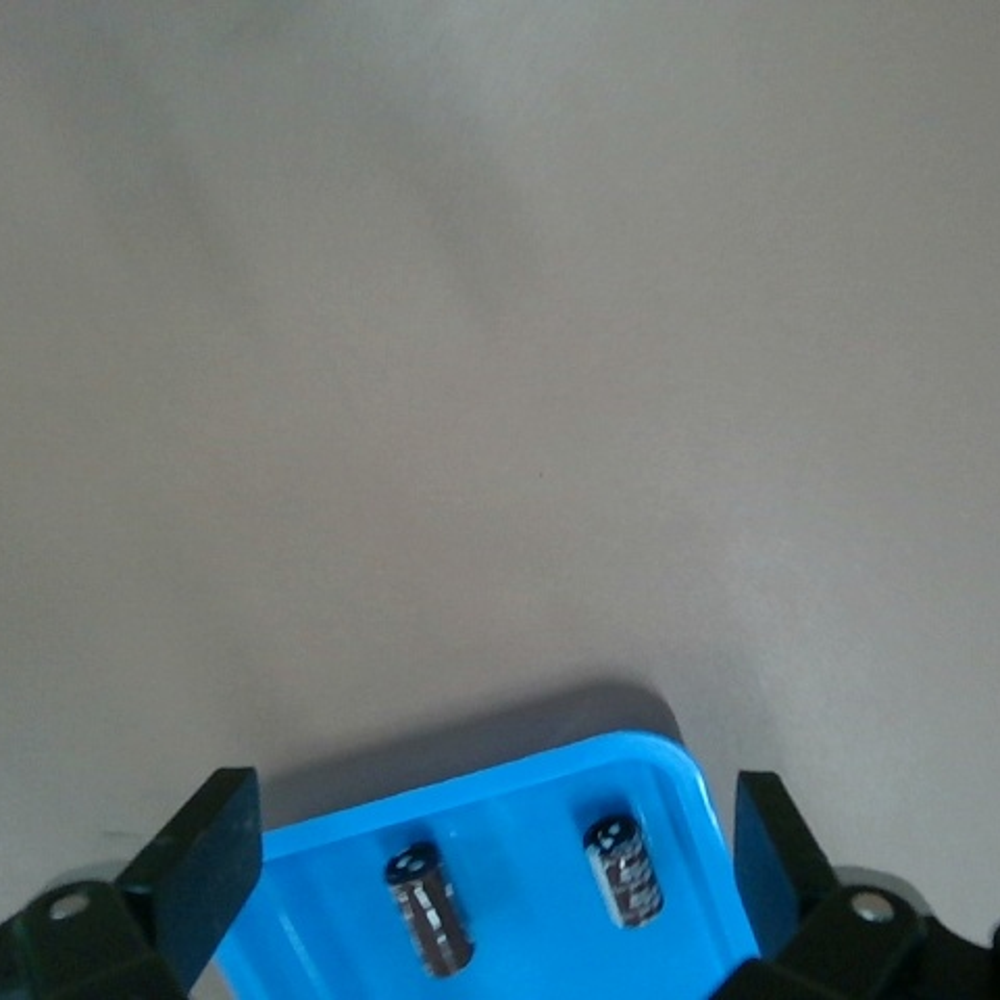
**Question:** Going 0.1m along the direction the fingers point: short of the capacitors located at (x=426, y=911) still? True or false?
**Answer:** True

**Question:** Would the gripper have to move left or right to meet the capacitors located at (x=426, y=911)?
**Answer:** left

**Question:** As seen by the hand camera, should the hand move up or down to line up on the capacitors located at (x=426, y=911)?
**Answer:** down

